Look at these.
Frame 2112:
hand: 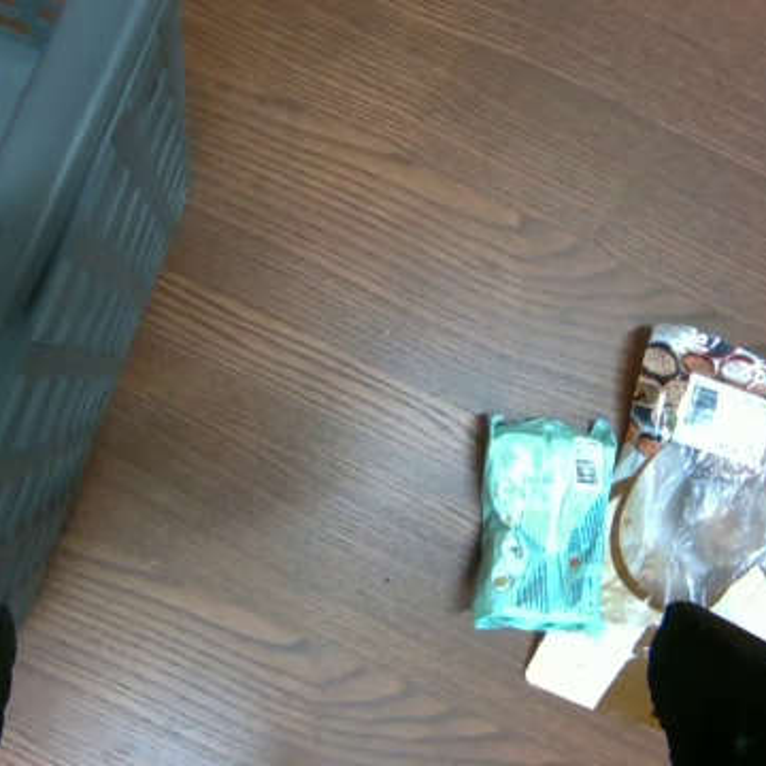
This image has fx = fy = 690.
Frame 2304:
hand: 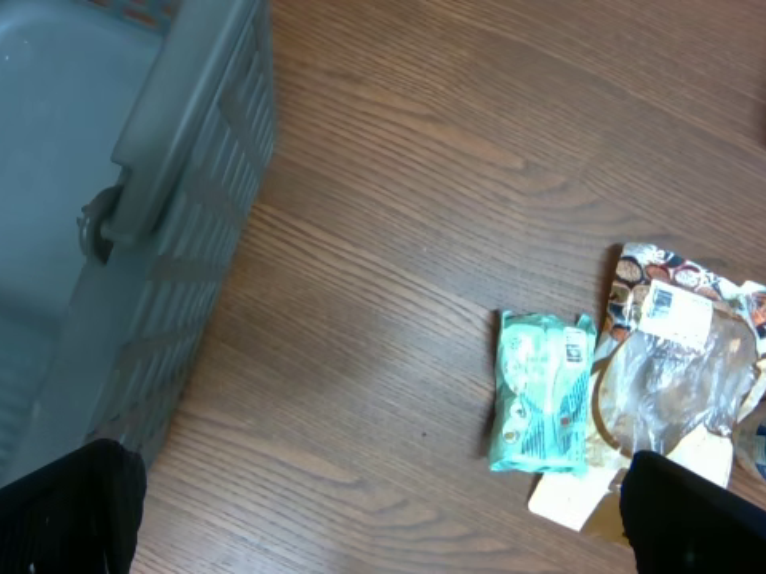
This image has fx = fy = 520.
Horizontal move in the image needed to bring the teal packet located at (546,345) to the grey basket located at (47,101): left.
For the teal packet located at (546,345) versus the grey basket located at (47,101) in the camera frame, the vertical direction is down.
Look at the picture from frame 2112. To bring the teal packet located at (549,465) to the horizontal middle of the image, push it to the left.
